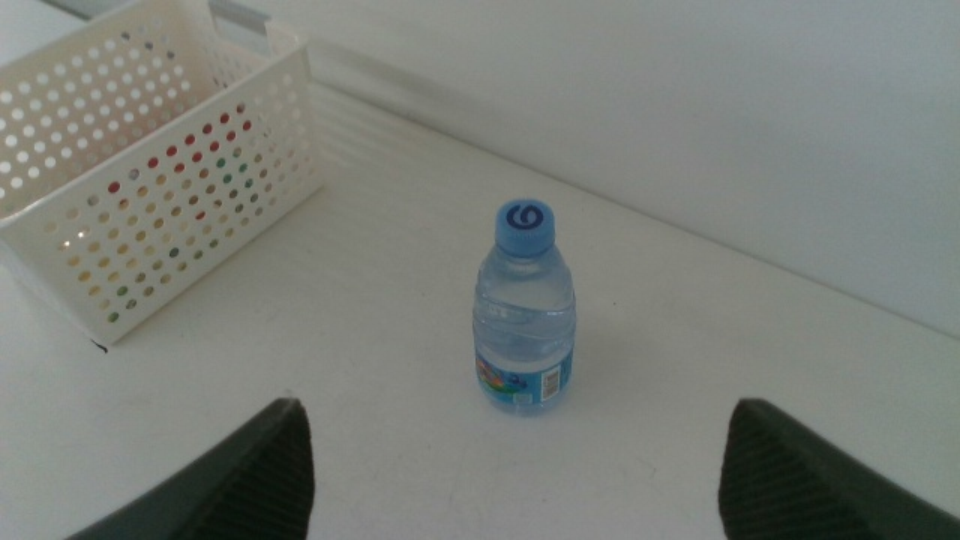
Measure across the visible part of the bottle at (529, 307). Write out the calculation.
Actual size ≈ 5.7 cm
Opposite edges: (474, 307), (573, 307)
Apparent size = 573 - 474 = 99 px
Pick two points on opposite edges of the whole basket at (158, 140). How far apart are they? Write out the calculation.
Actual size ≈ 21.2 cm
Opposite edges: (66, 37), (229, 254)
Apparent size = sqrt((229 - 66)^2 + (254 - 37)^2) = 271 px
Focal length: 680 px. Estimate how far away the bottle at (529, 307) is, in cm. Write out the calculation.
Distance from the camera = focal length * actual size / apparent size = 680 * 5.7 / 99 = 39.2 cm
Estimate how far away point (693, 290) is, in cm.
53.5
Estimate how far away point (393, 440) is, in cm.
45.2
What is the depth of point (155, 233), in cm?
49.7
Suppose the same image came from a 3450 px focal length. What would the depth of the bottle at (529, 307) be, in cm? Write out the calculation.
Distance from the camera = focal length * actual size / apparent size = 3450 * 5.7 / 99 = 198.6 cm
